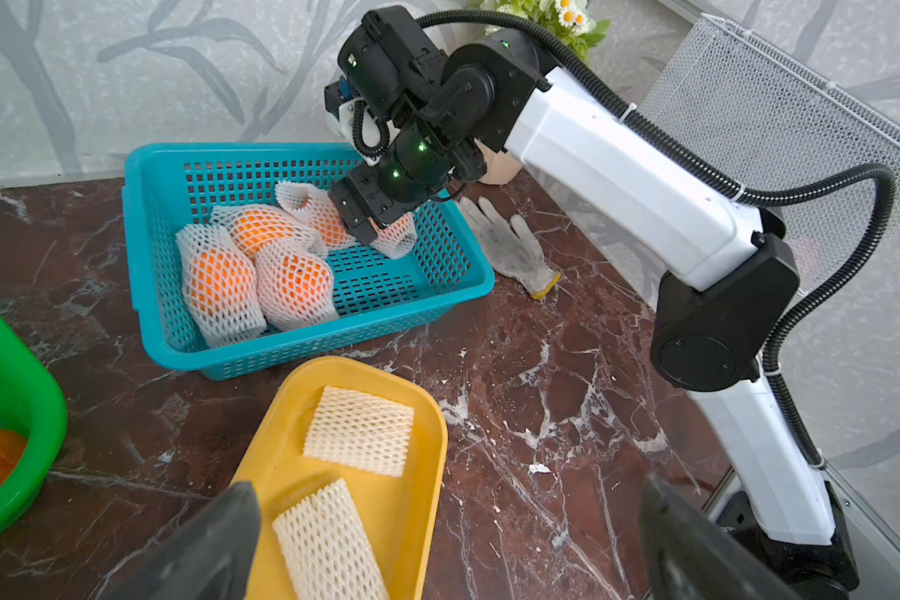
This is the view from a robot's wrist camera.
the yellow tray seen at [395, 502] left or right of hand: Left.
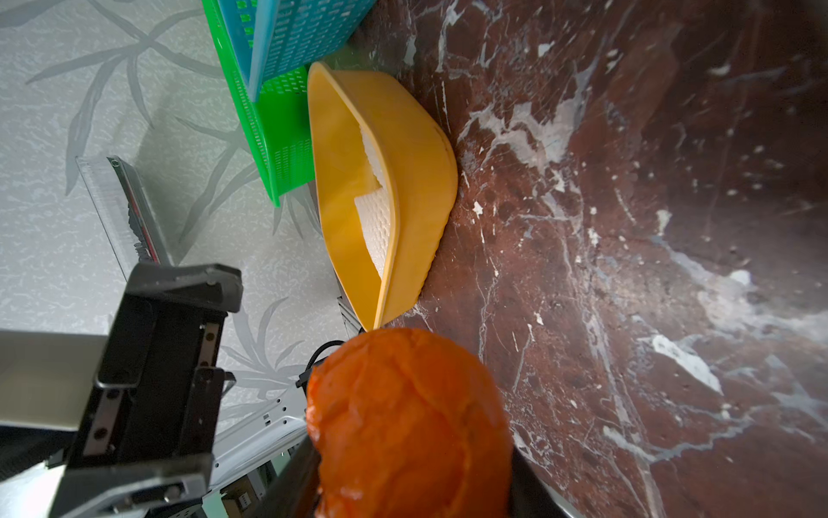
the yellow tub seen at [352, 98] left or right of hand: Left.
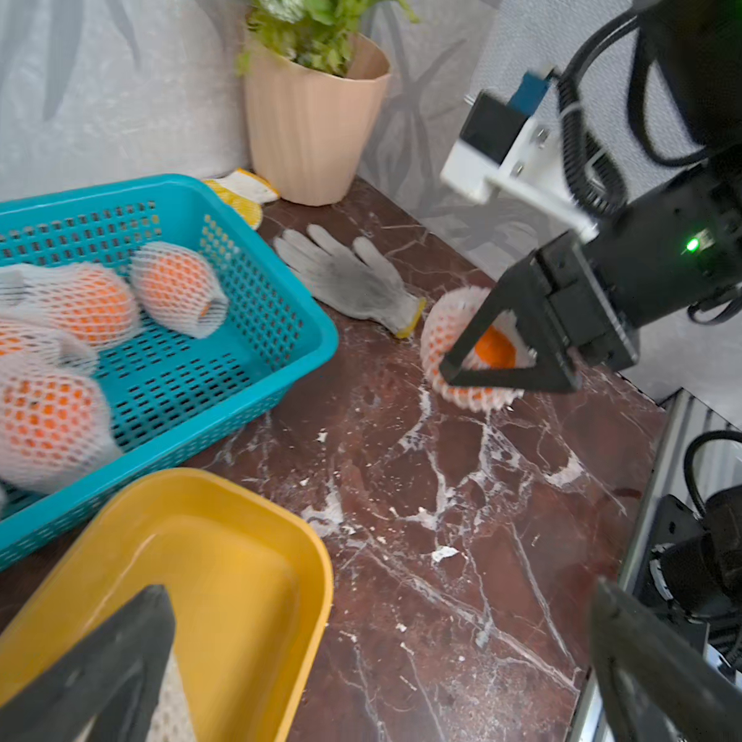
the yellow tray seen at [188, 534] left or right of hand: Left.
